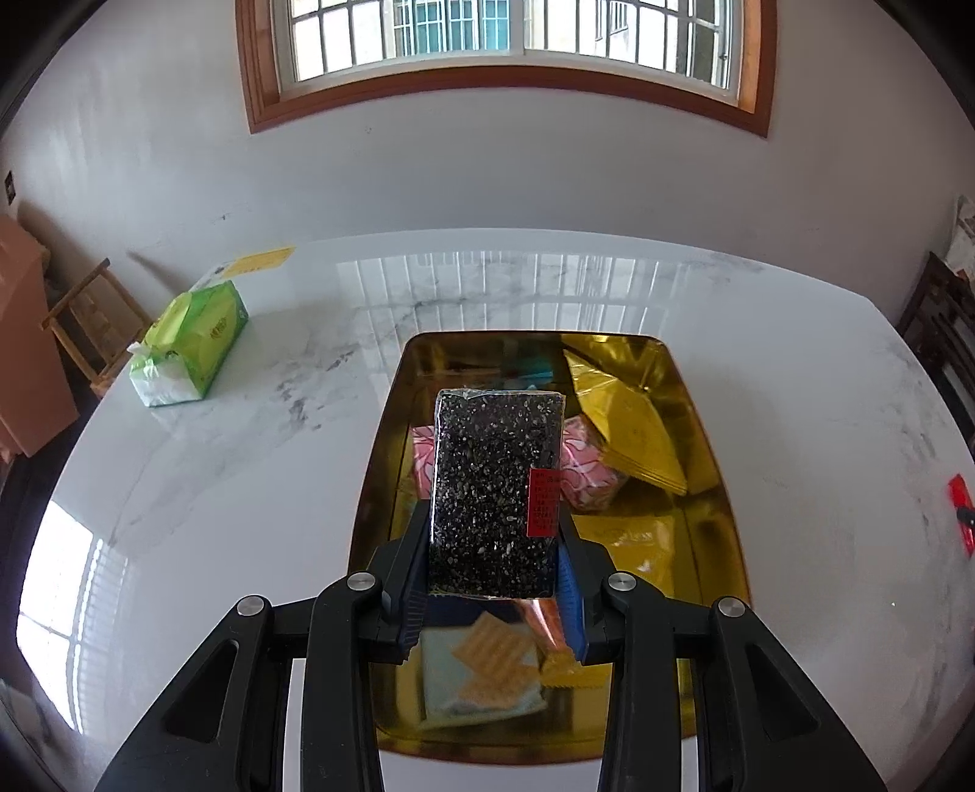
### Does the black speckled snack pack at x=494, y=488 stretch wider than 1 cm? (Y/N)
Y

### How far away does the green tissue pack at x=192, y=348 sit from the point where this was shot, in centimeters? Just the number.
26.6

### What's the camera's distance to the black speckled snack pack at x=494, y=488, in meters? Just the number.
0.094

